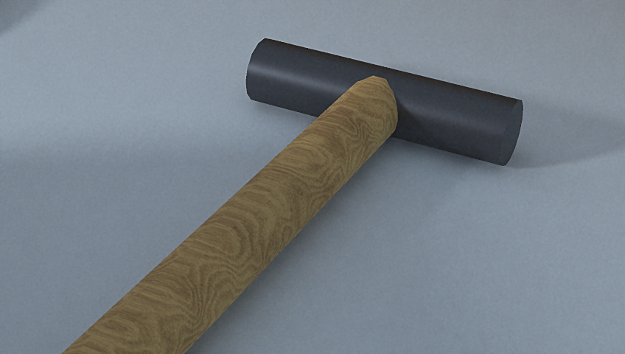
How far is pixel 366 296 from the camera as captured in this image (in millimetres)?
419

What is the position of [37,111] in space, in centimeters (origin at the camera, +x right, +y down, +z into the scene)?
(-11.2, -2.7, 52.0)

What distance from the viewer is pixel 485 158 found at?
0.495 metres

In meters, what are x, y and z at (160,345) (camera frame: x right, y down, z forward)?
(-0.043, 0.047, 0.359)

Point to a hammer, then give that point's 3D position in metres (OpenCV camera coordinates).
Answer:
(297, 184), at (-0.005, 0.002, 0.434)

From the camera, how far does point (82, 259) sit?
0.429m

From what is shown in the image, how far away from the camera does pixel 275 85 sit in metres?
0.519

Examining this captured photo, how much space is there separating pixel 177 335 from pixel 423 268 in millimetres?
103

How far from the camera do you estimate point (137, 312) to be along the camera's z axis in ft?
1.187

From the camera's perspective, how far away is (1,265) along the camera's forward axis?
0.423 metres

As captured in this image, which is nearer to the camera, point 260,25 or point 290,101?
point 290,101

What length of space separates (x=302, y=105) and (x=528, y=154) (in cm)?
9.3

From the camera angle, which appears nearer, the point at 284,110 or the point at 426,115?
the point at 426,115

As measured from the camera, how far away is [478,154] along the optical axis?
0.493 metres

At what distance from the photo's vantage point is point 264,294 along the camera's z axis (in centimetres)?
41.7

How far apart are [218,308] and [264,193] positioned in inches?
2.03

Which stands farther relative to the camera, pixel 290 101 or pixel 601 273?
pixel 290 101
